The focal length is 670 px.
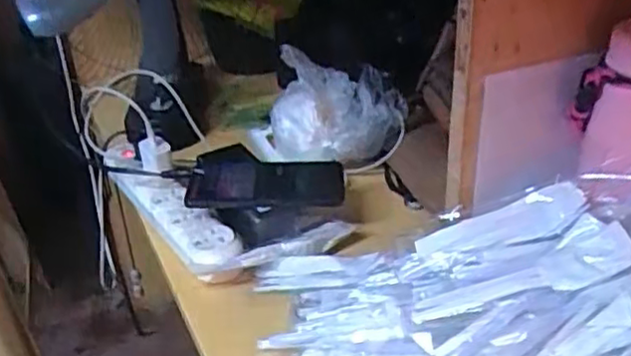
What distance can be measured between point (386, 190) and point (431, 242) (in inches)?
8.97

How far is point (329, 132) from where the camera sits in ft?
2.491

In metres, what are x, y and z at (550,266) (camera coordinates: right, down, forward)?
(0.164, 0.062, 0.473)

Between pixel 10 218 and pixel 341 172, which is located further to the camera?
pixel 10 218

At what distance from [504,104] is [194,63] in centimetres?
59.2

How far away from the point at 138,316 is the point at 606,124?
1066mm

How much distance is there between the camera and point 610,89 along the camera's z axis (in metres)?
0.489

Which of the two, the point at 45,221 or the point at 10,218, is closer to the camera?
the point at 10,218

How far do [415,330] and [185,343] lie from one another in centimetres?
90.0

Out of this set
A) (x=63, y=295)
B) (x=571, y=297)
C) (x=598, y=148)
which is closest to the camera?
(x=571, y=297)

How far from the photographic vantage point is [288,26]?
914 millimetres

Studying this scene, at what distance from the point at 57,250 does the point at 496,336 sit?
1.309m

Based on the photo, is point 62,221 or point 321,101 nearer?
point 321,101

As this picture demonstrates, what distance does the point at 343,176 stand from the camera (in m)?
0.751

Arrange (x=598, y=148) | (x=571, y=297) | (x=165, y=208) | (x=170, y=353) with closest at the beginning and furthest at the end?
(x=571, y=297) → (x=598, y=148) → (x=165, y=208) → (x=170, y=353)

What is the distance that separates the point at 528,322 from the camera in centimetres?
45.3

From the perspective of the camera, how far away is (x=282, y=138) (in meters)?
0.789

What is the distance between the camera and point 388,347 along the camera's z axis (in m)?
0.502

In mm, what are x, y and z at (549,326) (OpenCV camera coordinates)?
(153, 97, 444)

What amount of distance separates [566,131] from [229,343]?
33.1cm

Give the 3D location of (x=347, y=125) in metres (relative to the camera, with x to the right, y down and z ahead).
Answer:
(0.038, -0.061, 0.781)

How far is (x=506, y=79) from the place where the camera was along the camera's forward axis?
502mm

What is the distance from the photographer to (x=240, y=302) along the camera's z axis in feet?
2.053
